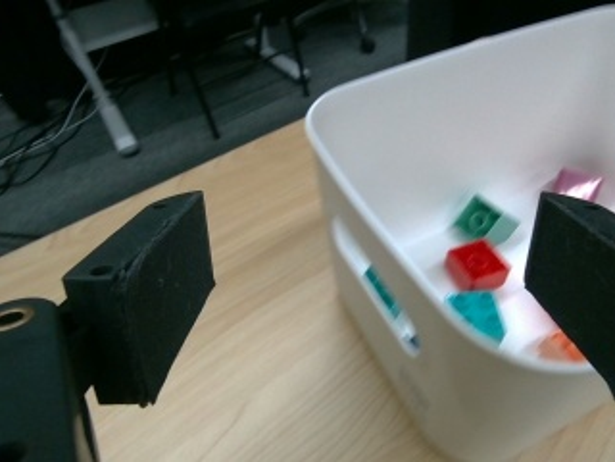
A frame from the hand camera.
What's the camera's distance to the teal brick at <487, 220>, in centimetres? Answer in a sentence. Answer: The teal brick at <487, 220> lies at roughly 31 cm from the camera.
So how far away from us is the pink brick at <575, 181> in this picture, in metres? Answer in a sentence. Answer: The pink brick at <575, 181> is at a depth of 0.33 m.
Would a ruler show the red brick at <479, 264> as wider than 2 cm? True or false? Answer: True.
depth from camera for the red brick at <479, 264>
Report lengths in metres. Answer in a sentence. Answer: The range from the camera to the red brick at <479, 264> is 0.29 m.
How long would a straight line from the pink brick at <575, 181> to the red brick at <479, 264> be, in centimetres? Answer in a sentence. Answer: A straight line from the pink brick at <575, 181> to the red brick at <479, 264> would be 12 cm long.
